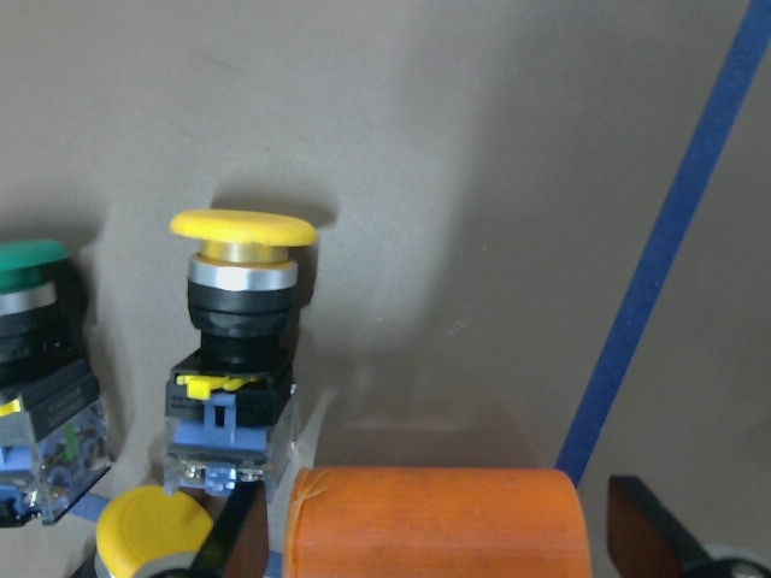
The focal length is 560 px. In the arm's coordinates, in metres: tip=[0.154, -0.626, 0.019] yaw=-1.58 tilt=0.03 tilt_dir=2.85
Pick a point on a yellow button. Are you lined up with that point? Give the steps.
Yellow button: pixel (241, 319)
Spot straight below the gripper: (432, 490)
Offset right in the image ≈ -0.050 m
Offset up in the image ≈ 0.053 m
Image right, in the arm's axes = (cos(yaw), sin(yaw)) = (cos(-1.58), sin(-1.58)) = (-0.009, -1.000)
Image up, in the arm's axes = (-sin(yaw), cos(yaw)) = (1.000, -0.009)
Move = offset right * image right + offset up * image up = -0.050 * (-0.009, -1.000) + 0.053 * (1.000, -0.009) = (0.053, 0.050) m
Target = tip + move = (0.154, -0.626) + (0.053, 0.050) = (0.207, -0.576) m
Distance to move = sqrt(0.053^2 + 0.050^2) = 0.073 m
Lined up (within 0.02 m)? 0.073 >= 0.02, so no
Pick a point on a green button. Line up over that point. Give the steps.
Green button: pixel (30, 342)
Spot straight below the gripper: (432, 490)
Offset right in the image ≈ -0.111 m
Offset up in the image ≈ 0.046 m
Image right, in the arm's axes = (cos(yaw), sin(yaw)) = (cos(-1.58), sin(-1.58)) = (-0.009, -1.000)
Image up, in the arm's axes = (-sin(yaw), cos(yaw)) = (1.000, -0.009)
Move = offset right * image right + offset up * image up = -0.111 * (-0.009, -1.000) + 0.046 * (1.000, -0.009) = (0.047, 0.111) m
Target = tip + move = (0.154, -0.626) + (0.047, 0.111) = (0.201, -0.515) m
Distance to move = sqrt(0.047^2 + 0.111^2) = 0.121 m
Lined up already (within 0.02 m)? 0.121 >= 0.02, so no
